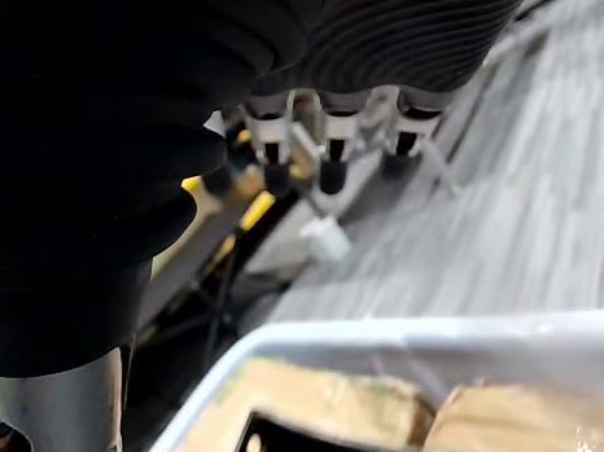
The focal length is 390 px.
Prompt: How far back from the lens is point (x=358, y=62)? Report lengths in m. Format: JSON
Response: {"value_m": 0.087}

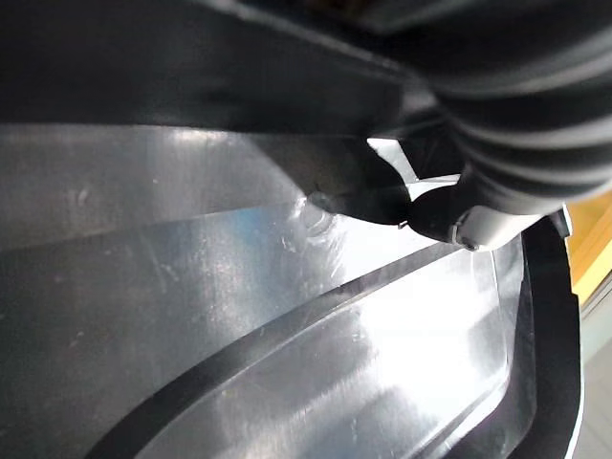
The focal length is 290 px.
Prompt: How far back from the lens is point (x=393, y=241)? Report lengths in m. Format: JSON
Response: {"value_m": 0.104}

